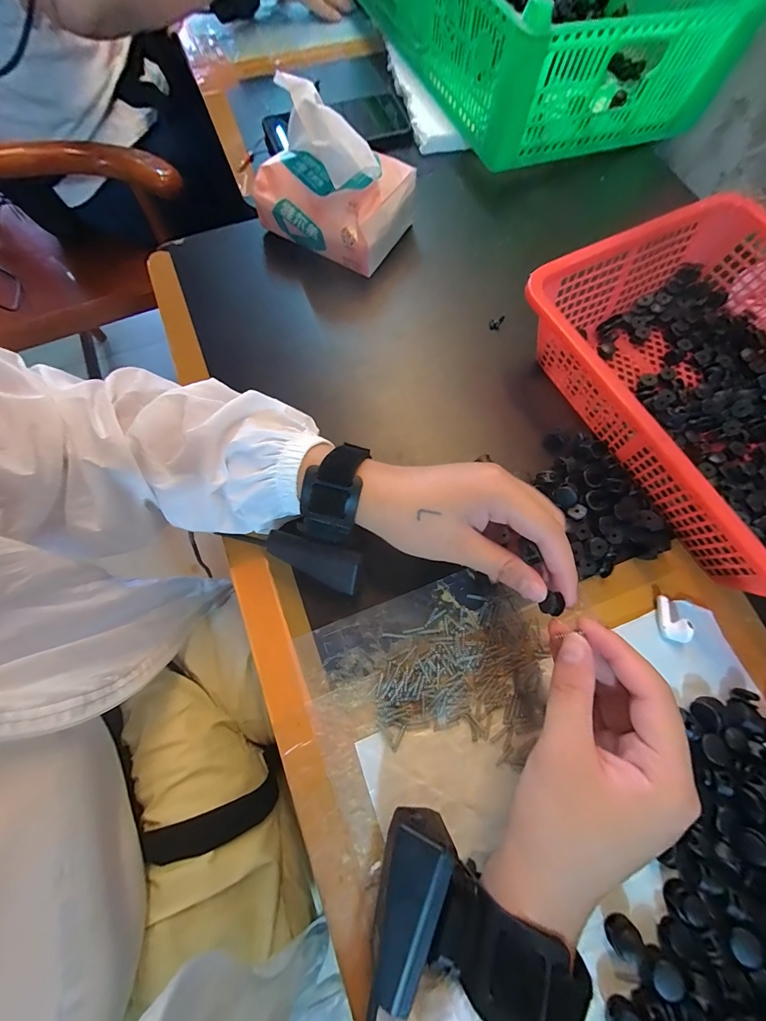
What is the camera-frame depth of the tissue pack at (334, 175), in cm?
35.5
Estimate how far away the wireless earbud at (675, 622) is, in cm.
26.2
